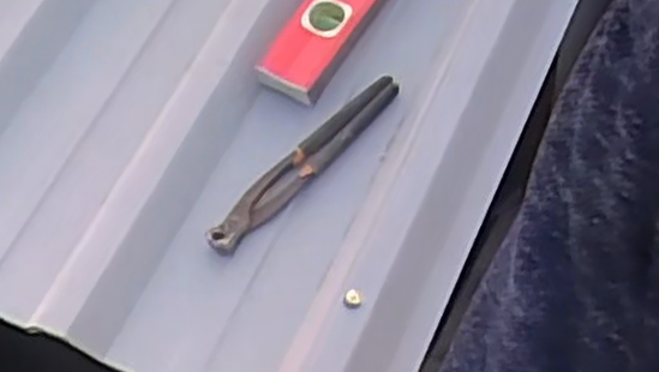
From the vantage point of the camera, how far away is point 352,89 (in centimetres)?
83.1

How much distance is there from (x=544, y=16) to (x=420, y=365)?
1.136 feet

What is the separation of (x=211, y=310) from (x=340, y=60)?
0.828 ft

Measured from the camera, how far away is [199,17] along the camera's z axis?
1109 mm

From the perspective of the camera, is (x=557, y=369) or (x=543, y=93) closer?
(x=557, y=369)

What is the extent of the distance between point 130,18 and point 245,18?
24.5cm

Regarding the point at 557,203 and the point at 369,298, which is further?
the point at 369,298

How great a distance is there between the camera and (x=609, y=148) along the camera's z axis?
0.896 ft

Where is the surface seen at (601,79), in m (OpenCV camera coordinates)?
(0.080, -0.031, 0.273)

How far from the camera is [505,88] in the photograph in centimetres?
82.4

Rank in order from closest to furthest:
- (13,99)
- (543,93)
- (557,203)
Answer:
(557,203)
(543,93)
(13,99)

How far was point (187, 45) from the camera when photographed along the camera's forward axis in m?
1.128

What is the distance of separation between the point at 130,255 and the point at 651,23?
605 mm

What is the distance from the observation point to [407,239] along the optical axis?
0.764 meters

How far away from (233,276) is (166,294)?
5.7 centimetres

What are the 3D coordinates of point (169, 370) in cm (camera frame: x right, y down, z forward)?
(-12.7, 14.6, 74.8)

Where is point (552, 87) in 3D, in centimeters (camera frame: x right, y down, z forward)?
(20.3, -9.0, 84.3)

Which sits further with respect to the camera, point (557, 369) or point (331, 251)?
point (331, 251)

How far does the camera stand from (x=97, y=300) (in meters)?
0.767

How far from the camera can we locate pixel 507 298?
32.4cm

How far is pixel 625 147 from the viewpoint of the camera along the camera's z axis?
25.9 centimetres

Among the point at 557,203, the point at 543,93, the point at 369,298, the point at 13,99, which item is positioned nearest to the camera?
the point at 557,203
